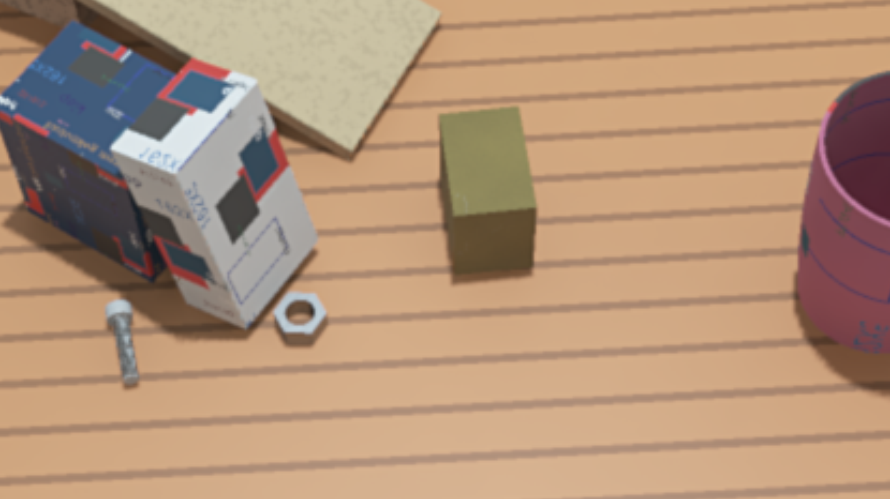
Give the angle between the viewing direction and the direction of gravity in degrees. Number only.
34
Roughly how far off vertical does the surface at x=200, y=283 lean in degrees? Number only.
0
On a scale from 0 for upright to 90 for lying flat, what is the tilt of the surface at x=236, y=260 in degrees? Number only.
13
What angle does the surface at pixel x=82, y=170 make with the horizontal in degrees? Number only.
89
